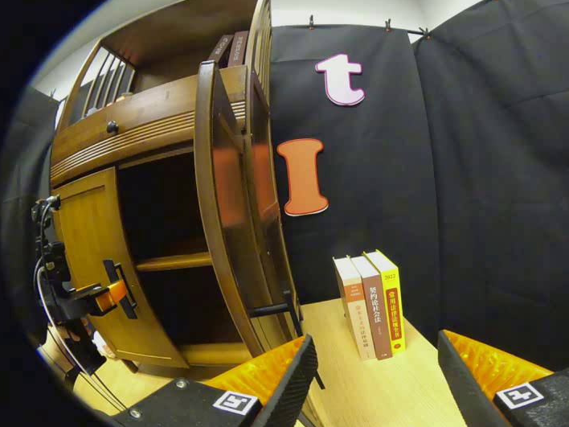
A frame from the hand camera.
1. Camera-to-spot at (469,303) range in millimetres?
801 millimetres
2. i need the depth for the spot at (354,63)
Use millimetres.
952 millimetres
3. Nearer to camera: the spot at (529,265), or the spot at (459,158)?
The spot at (529,265)
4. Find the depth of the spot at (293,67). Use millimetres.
953 millimetres
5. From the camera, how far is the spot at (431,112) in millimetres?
944 millimetres
